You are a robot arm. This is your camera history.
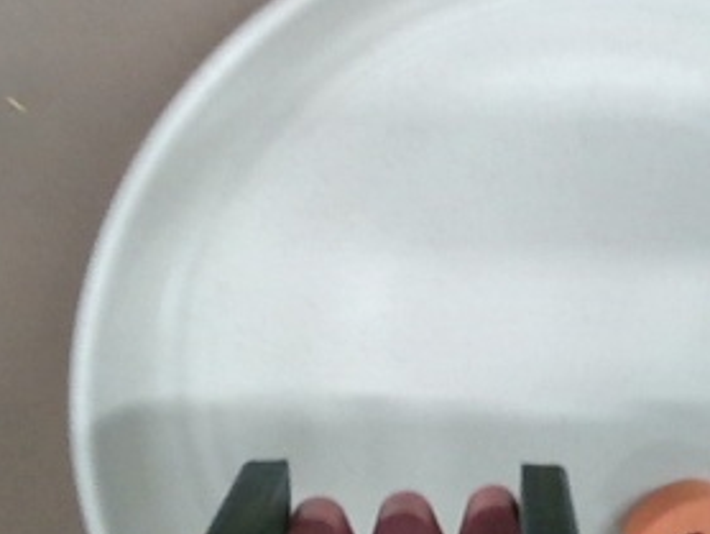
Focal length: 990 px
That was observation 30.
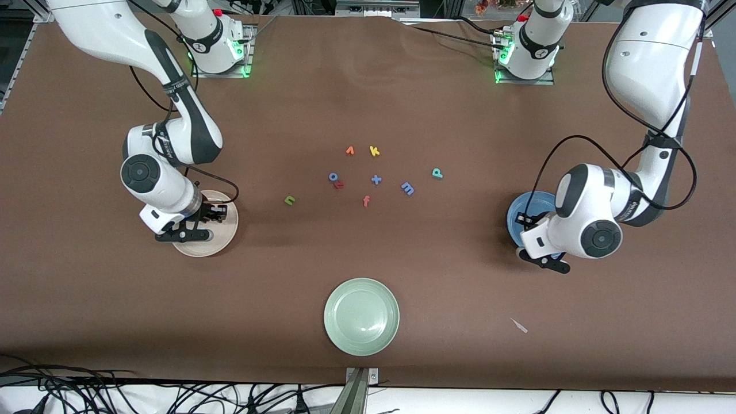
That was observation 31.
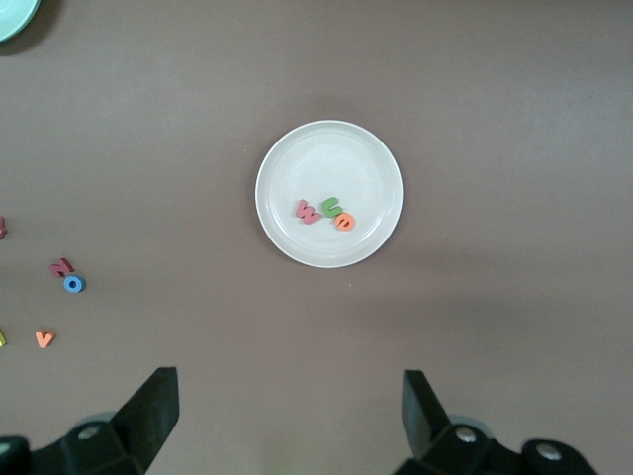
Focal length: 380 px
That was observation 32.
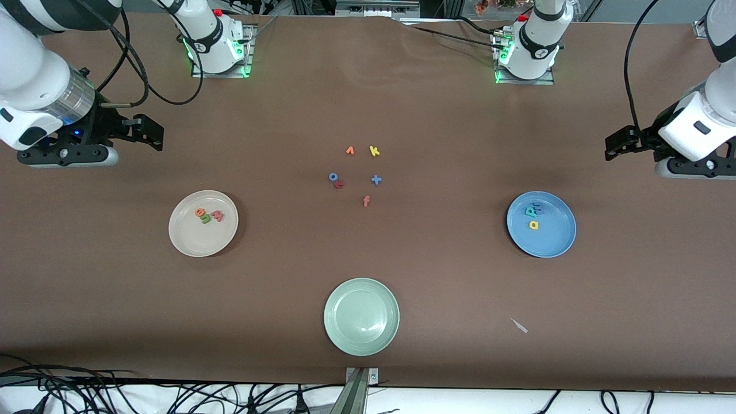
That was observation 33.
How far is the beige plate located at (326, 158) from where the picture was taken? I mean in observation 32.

Estimated at 0.522 meters.

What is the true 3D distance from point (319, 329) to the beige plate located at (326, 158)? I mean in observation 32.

Approximately 0.252 meters.

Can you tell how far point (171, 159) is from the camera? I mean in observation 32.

Looks like 0.524 meters.

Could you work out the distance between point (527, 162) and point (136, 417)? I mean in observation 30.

The distance is about 0.089 meters.

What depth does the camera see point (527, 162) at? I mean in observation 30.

0.191 meters.

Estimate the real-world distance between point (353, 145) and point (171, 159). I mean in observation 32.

About 0.250 meters.

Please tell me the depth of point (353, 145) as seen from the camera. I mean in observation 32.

0.515 meters, roughly.

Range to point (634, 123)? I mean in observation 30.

It's about 0.187 meters away.

